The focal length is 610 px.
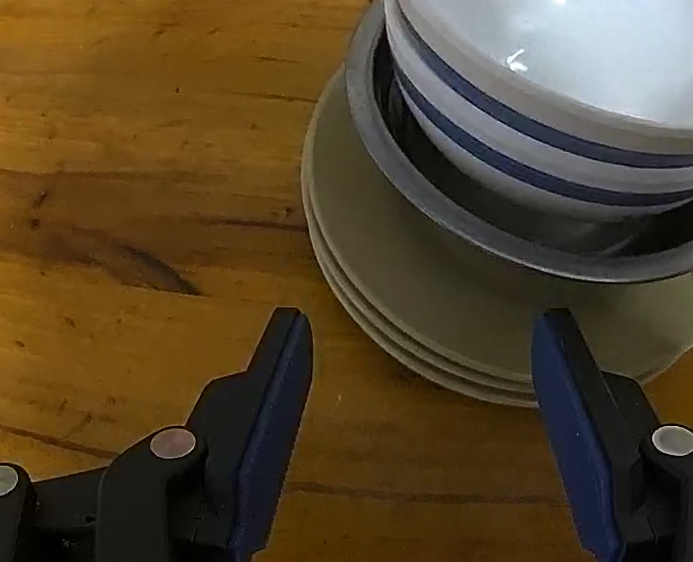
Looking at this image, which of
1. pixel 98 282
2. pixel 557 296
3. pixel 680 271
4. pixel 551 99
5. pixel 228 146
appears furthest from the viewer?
pixel 228 146

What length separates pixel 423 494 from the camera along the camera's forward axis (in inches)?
6.53

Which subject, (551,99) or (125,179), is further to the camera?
(125,179)

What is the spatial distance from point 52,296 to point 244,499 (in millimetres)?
141

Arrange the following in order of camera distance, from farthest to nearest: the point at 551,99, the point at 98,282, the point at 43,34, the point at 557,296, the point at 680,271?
the point at 43,34 > the point at 98,282 > the point at 557,296 > the point at 680,271 > the point at 551,99

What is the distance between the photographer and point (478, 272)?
162 millimetres

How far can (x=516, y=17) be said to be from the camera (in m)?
0.168

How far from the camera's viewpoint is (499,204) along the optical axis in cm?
14.0

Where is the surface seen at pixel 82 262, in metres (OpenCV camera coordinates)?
(-0.091, -0.003, 0.197)

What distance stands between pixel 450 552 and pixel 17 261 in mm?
169

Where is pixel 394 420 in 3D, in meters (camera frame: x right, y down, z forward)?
(0.013, 0.041, 0.176)

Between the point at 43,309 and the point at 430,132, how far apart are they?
0.458 feet

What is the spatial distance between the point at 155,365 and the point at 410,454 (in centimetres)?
8.0

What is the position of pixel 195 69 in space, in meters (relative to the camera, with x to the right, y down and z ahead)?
(-0.065, -0.086, 0.239)

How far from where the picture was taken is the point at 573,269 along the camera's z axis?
0.129 metres

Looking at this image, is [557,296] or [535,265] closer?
[535,265]

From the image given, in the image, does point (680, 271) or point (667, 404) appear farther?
point (667, 404)

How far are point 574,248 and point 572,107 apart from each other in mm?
52

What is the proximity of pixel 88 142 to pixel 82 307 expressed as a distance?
2.77 inches

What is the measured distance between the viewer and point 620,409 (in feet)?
0.287

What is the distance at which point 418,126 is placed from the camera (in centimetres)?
14.7

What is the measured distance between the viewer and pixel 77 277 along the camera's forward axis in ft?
0.637

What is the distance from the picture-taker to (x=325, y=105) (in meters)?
0.189
